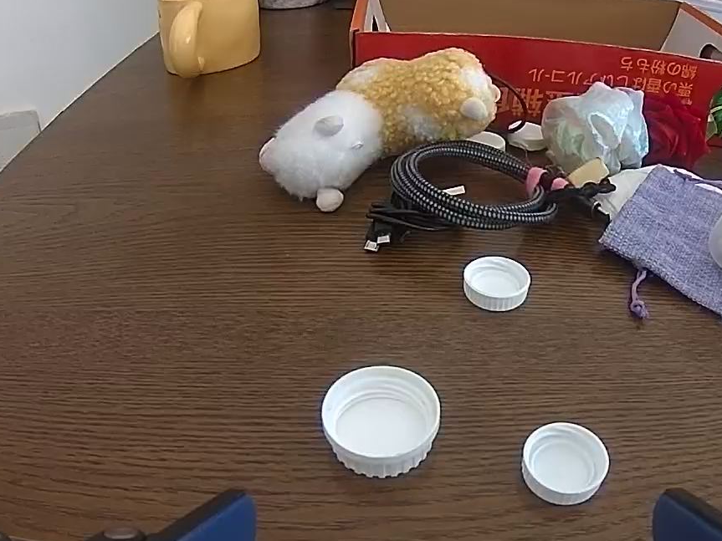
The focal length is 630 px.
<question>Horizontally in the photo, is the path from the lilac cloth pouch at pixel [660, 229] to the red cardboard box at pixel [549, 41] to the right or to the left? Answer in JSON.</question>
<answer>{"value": "left"}</answer>
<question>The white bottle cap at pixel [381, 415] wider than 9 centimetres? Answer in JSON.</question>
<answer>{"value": false}</answer>
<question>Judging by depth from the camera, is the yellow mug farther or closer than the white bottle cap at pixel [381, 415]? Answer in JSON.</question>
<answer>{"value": "farther"}</answer>
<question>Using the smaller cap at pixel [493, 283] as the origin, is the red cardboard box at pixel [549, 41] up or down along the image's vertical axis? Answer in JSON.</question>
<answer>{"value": "up"}</answer>
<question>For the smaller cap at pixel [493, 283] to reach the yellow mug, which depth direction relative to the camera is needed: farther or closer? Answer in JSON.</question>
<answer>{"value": "farther"}</answer>
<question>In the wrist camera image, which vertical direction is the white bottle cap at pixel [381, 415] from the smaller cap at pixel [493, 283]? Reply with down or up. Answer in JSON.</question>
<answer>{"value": "down"}</answer>
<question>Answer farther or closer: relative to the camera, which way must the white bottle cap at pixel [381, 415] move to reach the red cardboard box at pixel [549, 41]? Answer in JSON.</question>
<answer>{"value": "farther"}</answer>
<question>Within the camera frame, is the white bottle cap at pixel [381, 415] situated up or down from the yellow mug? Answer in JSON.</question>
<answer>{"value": "down"}</answer>
